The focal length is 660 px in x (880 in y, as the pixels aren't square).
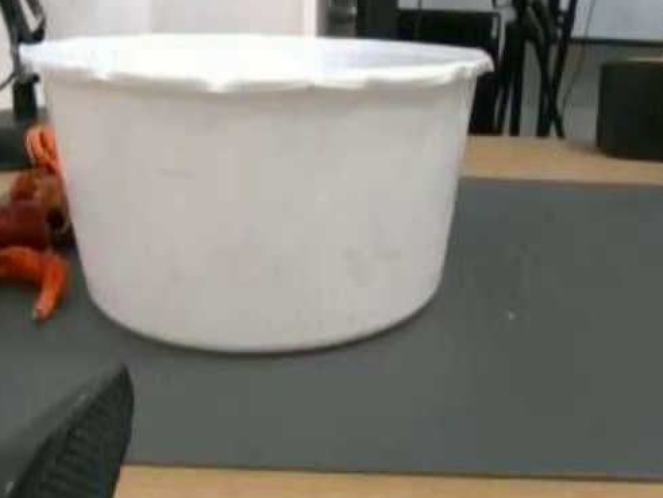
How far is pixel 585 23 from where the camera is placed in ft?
8.540

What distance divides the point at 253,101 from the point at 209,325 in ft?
0.248

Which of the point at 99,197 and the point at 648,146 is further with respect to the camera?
the point at 648,146

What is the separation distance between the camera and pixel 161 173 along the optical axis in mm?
250

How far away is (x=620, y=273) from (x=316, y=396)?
218mm

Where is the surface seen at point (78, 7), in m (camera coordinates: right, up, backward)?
(-0.293, 0.209, -0.782)

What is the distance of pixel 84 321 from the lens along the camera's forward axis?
30.4 cm

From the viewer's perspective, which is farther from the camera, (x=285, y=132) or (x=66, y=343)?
(x=66, y=343)

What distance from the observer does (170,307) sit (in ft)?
0.892

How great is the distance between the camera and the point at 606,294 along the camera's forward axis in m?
0.348

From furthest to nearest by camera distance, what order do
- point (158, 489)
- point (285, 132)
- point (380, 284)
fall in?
point (380, 284)
point (285, 132)
point (158, 489)

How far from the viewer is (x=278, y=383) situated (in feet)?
0.843

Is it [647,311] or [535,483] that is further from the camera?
[647,311]

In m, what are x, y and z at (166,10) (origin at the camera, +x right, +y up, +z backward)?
(-0.182, 0.196, -0.742)

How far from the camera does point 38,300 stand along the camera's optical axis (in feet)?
1.069

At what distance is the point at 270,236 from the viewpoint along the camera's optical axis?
0.838 feet

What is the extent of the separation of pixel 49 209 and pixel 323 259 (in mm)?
206

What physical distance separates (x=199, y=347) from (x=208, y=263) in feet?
0.107

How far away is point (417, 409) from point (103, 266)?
0.470 ft

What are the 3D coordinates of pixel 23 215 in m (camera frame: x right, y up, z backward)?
(-0.167, 0.013, -0.361)

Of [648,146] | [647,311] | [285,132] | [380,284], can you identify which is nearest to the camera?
[285,132]

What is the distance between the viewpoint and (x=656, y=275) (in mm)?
376

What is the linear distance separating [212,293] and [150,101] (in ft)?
0.201
